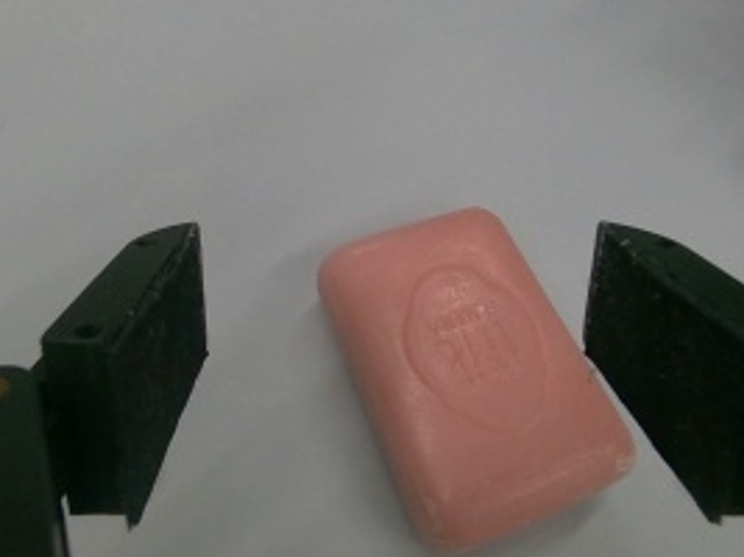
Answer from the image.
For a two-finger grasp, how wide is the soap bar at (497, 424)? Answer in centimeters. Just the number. 5.1
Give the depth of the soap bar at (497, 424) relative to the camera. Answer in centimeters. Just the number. 13.4
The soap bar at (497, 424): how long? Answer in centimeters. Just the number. 7.5
